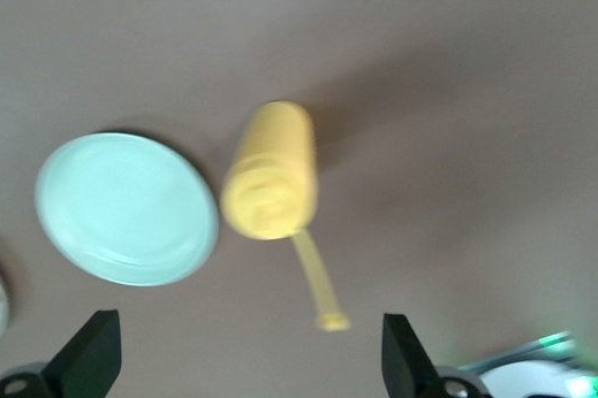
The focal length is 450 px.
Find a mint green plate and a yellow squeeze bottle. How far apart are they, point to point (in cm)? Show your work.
Mint green plate: pixel (127, 209), depth ≈ 52.0 cm
Yellow squeeze bottle: pixel (267, 198), depth ≈ 31.8 cm
Difference in the image plane ≈ 17.5 cm
Depth difference = 52.0 − 31.8 = 20.2 cm
Straight-line distance = √(difference in the image plane² + depth difference²) = √(17.5² + 20.2²) = 26.7 cm
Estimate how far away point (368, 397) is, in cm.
64.1
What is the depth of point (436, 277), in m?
0.548
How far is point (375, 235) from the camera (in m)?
0.526
